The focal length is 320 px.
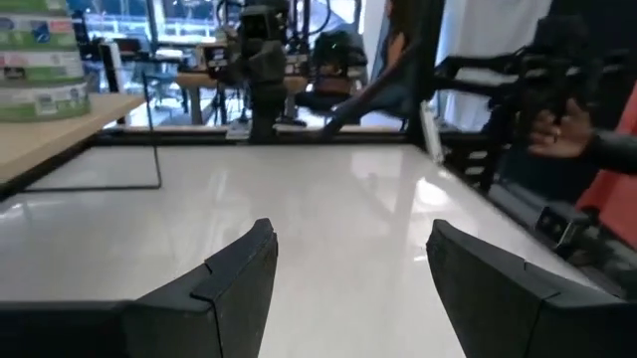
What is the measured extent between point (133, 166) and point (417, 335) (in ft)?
1.862

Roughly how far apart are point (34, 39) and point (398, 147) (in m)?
0.662

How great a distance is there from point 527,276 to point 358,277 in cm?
30.0

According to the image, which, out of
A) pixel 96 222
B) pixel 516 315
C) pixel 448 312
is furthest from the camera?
pixel 96 222

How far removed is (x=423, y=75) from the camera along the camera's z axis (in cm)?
75.0

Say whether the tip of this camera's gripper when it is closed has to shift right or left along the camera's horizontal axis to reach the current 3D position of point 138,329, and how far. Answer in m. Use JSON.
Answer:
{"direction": "left", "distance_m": 0.032}

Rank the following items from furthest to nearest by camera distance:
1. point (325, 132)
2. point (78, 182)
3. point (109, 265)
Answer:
point (325, 132)
point (78, 182)
point (109, 265)

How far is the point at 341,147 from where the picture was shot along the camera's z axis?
75.9 cm

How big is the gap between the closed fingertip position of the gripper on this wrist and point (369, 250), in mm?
303

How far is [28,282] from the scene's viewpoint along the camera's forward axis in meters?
0.323

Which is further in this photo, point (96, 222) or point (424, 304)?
point (96, 222)

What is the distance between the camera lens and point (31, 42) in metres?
0.292

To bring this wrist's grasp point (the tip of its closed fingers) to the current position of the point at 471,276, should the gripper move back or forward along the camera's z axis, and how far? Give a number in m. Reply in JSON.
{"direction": "back", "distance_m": 0.031}

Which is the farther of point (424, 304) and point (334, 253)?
point (334, 253)

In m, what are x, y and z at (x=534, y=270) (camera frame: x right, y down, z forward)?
(0.046, 0.019, 0.070)

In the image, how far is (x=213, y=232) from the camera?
0.420 meters

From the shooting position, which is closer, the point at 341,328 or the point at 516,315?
the point at 516,315

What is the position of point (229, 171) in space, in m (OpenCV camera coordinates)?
(-0.173, -0.020, 0.605)

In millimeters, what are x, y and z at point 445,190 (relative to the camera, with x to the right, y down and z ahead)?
(218, 15, 567)

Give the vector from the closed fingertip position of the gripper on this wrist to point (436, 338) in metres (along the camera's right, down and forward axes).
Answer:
(0.092, 0.121, 0.176)

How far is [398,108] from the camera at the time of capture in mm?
808

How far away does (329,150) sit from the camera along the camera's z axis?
0.740 m

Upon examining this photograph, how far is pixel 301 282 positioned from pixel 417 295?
0.122 m

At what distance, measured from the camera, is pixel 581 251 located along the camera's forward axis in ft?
1.244

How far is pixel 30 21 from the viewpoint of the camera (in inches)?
11.32

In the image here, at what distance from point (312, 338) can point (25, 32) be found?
37.5cm

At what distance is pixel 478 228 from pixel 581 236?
11.6cm
